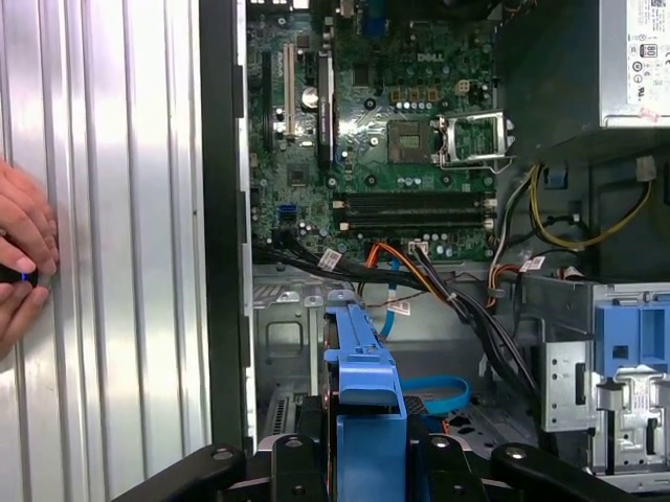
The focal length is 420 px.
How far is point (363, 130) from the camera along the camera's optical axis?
40.6 centimetres

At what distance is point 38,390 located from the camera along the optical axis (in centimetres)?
41.3

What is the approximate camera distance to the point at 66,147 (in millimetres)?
409

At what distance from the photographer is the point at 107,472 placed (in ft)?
1.38

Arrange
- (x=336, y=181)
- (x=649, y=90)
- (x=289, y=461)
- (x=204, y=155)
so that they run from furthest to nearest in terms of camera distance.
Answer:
(x=336, y=181) > (x=649, y=90) > (x=204, y=155) > (x=289, y=461)

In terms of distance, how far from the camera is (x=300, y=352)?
0.42 meters

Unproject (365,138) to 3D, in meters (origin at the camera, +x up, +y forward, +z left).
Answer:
(0.115, 0.407, -0.033)

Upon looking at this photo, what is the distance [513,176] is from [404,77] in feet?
0.49

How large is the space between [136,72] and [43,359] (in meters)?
0.30

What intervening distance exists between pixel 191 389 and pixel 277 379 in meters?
0.09

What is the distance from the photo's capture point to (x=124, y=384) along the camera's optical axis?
418 mm

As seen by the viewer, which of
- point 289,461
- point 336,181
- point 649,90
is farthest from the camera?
point 336,181

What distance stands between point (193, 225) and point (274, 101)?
5.73 inches

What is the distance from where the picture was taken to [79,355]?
415 mm

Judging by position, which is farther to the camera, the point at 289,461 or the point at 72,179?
the point at 72,179

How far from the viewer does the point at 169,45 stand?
41.2 centimetres

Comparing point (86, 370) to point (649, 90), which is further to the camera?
point (86, 370)

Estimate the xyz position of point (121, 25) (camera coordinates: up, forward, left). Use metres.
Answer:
(0.230, 0.409, 0.210)

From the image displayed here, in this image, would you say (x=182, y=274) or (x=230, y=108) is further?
(x=182, y=274)

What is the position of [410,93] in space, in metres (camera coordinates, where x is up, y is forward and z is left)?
(0.159, 0.406, -0.077)

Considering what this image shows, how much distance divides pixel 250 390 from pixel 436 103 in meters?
0.32

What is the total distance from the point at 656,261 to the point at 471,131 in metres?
0.20

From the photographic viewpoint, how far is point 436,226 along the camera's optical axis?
407 millimetres
